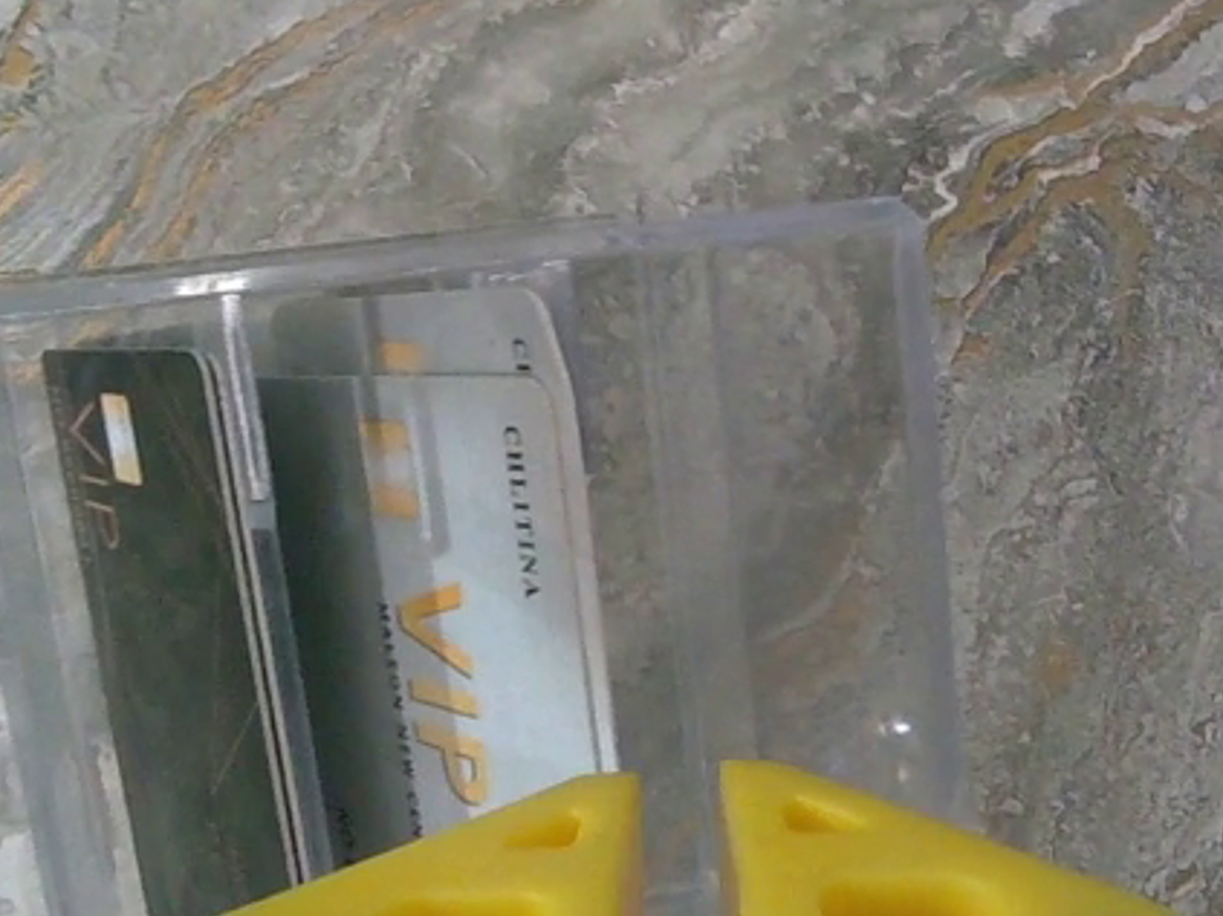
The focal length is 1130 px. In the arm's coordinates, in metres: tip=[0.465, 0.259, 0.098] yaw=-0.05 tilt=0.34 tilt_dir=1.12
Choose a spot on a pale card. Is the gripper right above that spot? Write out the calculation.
Pale card: at (466, 564)
Where the gripper would land: (608, 563)
Error right in the picture ≈ -0.018 m
Error up in the picture ≈ 0.014 m
Picture right, in the arm's axes = (cos(yaw), sin(yaw)) = (cos(-0.05), sin(-0.05)) = (0.999, -0.050)
Picture up, in the arm's axes = (-sin(yaw), cos(yaw)) = (0.050, 0.999)
Move = error right × picture right + error up × picture up = -0.018 × (0.999, -0.050) + 0.014 × (0.050, 0.999) = (-0.017, 0.015) m
New position = tip + move = (0.465, 0.259) + (-0.017, 0.015) = (0.448, 0.274) m
Distance to move = √((-0.017)² + 0.015²) = 0.023 m
Lined up (within 0.02 m)? 0.023 ≥ 0.02, so no
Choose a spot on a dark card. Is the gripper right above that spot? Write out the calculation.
Dark card: at (177, 622)
Where the gripper would land: (608, 563)
Error right in the picture ≈ -0.052 m
Error up in the picture ≈ 0.004 m
Picture right, in the arm's axes = (cos(yaw), sin(yaw)) = (cos(-0.05), sin(-0.05)) = (0.999, -0.050)
Picture up, in the arm's axes = (-sin(yaw), cos(yaw)) = (0.050, 0.999)
Move = error right × picture right + error up × picture up = -0.052 × (0.999, -0.050) + 0.004 × (0.050, 0.999) = (-0.052, 0.007) m
New position = tip + move = (0.465, 0.259) + (-0.052, 0.007) = (0.413, 0.266) m
Distance to move = √((-0.052)² + 0.007²) = 0.052 m
Lined up (within 0.02 m)? 0.052 ≥ 0.02, so no
